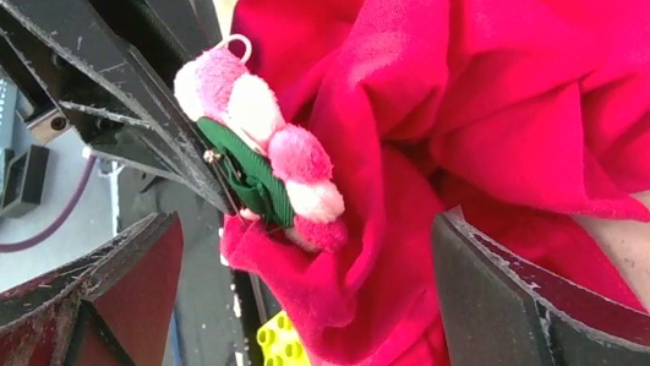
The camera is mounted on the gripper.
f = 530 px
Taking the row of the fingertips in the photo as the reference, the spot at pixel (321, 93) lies above it.
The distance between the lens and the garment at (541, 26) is 16.4 centimeters.
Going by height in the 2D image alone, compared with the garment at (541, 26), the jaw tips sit lower.
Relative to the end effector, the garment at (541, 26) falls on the right.
